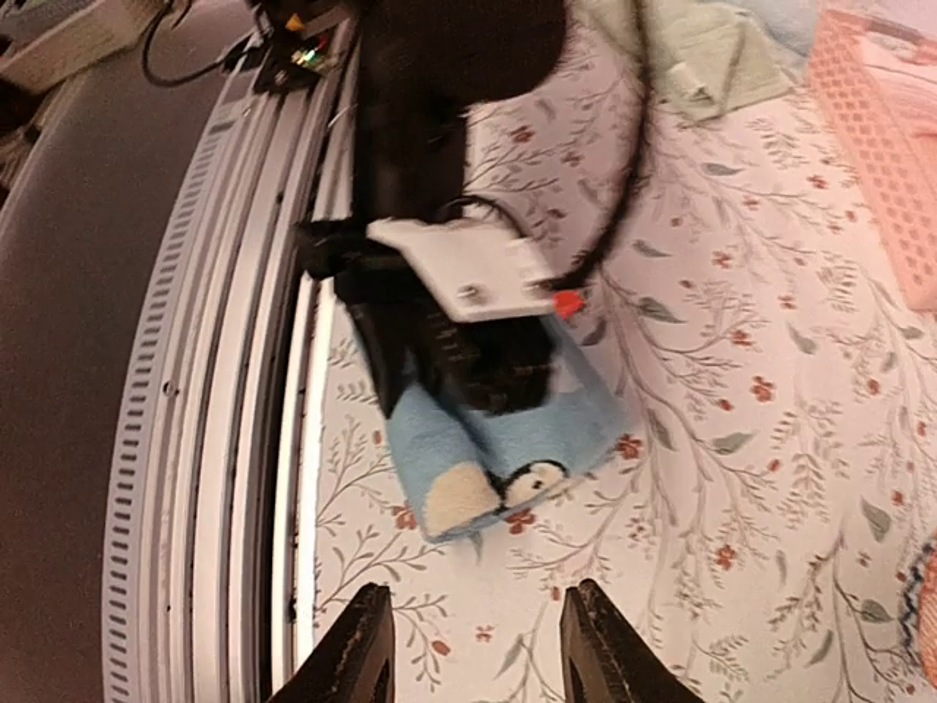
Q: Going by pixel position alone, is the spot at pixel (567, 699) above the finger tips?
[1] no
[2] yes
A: [1] no
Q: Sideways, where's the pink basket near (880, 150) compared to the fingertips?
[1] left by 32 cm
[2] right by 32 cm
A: [2] right by 32 cm
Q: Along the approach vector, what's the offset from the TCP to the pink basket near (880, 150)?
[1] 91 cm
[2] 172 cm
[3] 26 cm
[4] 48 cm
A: [3] 26 cm
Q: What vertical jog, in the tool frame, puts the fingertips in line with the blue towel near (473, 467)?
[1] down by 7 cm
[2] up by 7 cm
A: [1] down by 7 cm
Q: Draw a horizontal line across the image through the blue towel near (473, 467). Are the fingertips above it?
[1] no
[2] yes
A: [1] no
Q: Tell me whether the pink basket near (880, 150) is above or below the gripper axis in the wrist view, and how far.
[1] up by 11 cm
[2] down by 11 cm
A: [1] up by 11 cm
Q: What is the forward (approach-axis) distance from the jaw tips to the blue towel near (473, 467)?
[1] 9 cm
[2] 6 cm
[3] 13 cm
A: [3] 13 cm
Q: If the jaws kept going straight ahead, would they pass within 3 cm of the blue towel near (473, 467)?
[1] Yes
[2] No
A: [2] No
